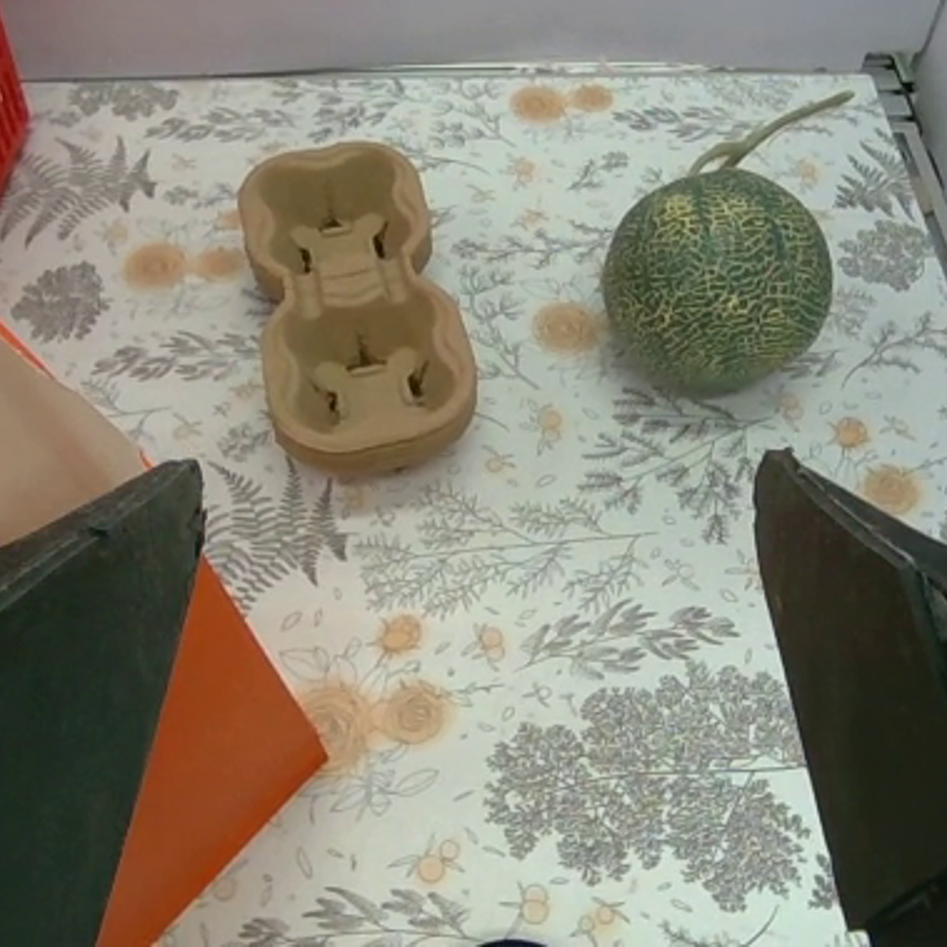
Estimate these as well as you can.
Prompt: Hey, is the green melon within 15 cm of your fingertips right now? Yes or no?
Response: no

